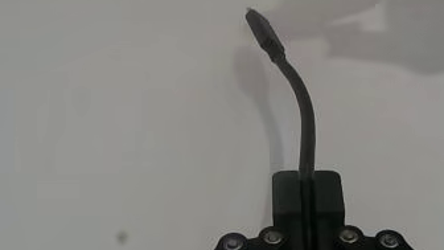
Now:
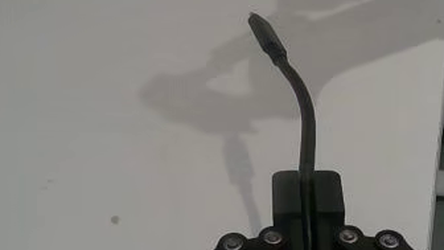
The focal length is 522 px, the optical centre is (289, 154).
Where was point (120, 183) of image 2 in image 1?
[160, 167]
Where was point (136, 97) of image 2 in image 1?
[199, 57]
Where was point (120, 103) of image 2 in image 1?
[178, 63]
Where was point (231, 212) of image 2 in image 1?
hidden
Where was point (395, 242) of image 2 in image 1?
on the gripper
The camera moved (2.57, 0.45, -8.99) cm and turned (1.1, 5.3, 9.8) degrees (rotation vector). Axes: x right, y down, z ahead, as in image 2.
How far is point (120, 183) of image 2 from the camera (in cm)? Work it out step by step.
Same point in image 1: (160, 167)
Lens distortion: small
Corrected for the turn = (160, 167) rotated by (-1.1, -5.3, -9.8) degrees = (113, 204)
Shift in y = 204 − 183 = 21 px
Pixels from centre = 204 − 154 = 50 px
Depth = (focal length × move down − pixels from centre × move ahead) / shift = (522 × 0.45 − 50 × (-8.99)) / 21 = (234.9 − (-449.5)) / 21 = 684.4 / 21 = 32.6 cm
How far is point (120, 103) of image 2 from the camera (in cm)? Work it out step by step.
Same point in image 1: (178, 63)
Lens distortion: small
Corrected for the turn = (178, 63) rotated by (-1.1, -5.3, -9.8) degrees = (113, 96)
Shift in x = 113 − 120 = -7 px, too small to triangulate
Depth ≈ 37.2 cm
